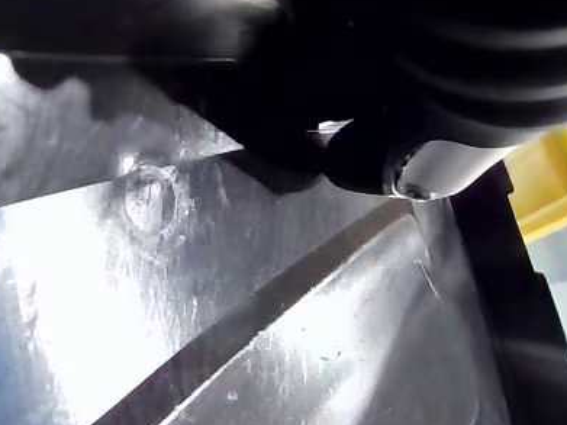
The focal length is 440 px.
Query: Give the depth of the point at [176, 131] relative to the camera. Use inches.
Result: 3.4 inches
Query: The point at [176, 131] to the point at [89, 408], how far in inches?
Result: 2.1 inches
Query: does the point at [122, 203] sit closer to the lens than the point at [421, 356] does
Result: yes
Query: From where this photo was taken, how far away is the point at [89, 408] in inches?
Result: 2.9 inches
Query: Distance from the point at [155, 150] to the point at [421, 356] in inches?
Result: 4.4 inches
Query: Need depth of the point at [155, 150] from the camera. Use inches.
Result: 3.3 inches
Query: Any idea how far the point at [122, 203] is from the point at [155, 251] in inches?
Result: 0.4 inches
